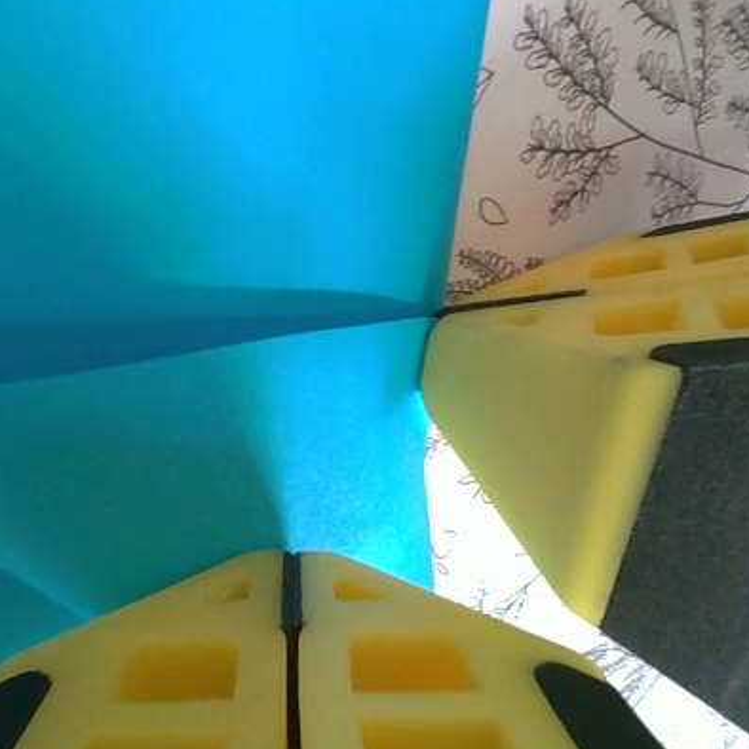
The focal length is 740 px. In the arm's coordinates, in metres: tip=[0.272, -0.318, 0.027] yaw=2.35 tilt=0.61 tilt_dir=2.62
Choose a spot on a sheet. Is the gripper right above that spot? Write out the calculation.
Sheet: pixel (46, 143)
Spot straight below the gripper: (253, 549)
Gap right in the picture ≈ -0.022 m
Gap up in the picture ≈ 0.056 m
Picture right, in the arm's axes = (cos(yaw), sin(yaw)) = (cos(2.35), sin(2.35)) = (-0.703, 0.711)
Picture up, in the arm's axes = (-sin(yaw), cos(yaw)) = (-0.711, -0.703)
Move = gap right * picture right + gap up * picture up = -0.022 * (-0.703, 0.711) + 0.056 * (-0.711, -0.703) = (-0.024, -0.055) m
New position = tip + move = (0.272, -0.318) + (-0.024, -0.055) = (0.248, -0.373) m
Length of the move = sqrt((-0.024)^2 + (-0.055)^2) = 0.060 m
Lined up (within 0.02 m)? 0.060 >= 0.02, so no
